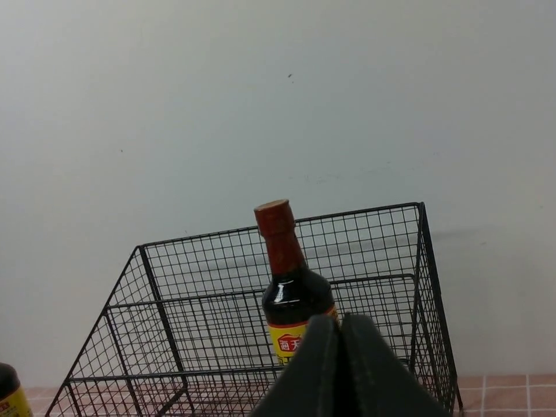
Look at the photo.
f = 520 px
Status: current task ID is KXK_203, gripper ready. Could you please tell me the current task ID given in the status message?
The task ID is KXK_203.
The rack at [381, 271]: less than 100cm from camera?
Yep
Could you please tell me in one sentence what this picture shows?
A dark bottle with a reddish-brown cap and a red and yellow label is seen with a black wire basket in front of a plain pale wall.
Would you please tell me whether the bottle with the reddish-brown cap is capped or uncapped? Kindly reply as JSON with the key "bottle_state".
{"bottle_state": "capped"}
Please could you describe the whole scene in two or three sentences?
A black wire basket stands in front of a plain, pale wall, with a dark bottle that has a reddish-brown cap and a red and yellow label. Part of another dark object with a yellow label shows at the left edge. A dark, blurry shape, probably part of the gripper, rises from the bottom of the view.
